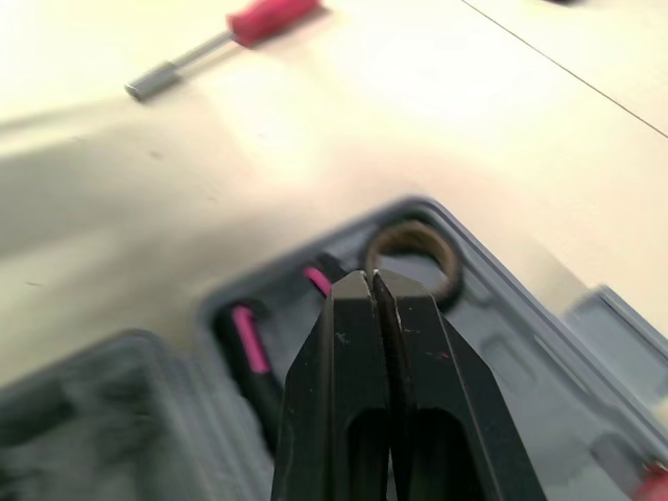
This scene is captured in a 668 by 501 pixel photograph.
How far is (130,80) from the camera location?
10.26 inches

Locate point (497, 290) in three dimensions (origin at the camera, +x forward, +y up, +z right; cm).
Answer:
(16.6, -1.6, 6.5)

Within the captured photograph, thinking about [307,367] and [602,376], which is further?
[602,376]

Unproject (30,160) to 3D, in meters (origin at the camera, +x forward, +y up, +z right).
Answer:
(0.220, 0.049, -0.167)

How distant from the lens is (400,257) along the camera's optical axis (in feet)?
0.585

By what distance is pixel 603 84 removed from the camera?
28.0cm

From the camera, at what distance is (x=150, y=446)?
13.2 centimetres

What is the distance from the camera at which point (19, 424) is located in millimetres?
137

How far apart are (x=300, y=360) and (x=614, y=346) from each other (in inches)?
5.21

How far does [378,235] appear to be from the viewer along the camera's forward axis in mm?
181

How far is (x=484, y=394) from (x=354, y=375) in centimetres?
2.0

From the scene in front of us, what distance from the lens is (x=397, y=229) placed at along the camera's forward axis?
182 mm

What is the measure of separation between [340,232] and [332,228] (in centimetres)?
2.0

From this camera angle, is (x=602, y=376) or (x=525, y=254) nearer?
(x=602, y=376)

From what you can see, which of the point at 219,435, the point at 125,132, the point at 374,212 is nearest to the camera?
the point at 219,435

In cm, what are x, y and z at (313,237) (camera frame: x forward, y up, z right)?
(19.4, 0.6, -1.1)

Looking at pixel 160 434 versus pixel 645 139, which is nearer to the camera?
pixel 160 434

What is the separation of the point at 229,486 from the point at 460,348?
9.3cm

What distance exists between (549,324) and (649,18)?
0.336 metres

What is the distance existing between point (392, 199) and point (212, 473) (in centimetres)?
14.3

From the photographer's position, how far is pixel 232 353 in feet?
0.491

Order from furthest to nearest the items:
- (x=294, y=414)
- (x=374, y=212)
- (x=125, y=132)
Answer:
(x=125, y=132) → (x=374, y=212) → (x=294, y=414)

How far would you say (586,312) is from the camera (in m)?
0.153
